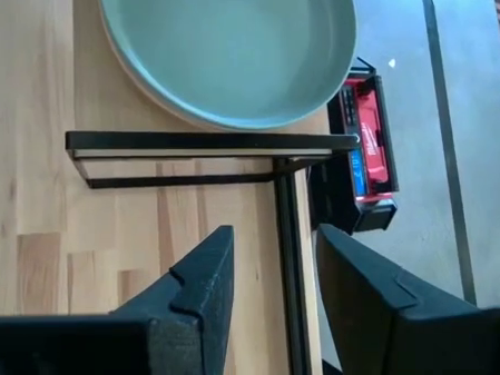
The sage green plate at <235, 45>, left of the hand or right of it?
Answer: Pretty sure it's left.
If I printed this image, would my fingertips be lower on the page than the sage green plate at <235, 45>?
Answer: Yes.
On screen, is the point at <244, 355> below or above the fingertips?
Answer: The point at <244, 355> appears below the fingertips in the picture.
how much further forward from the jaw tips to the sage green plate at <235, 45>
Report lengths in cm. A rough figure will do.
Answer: 19 centimetres.
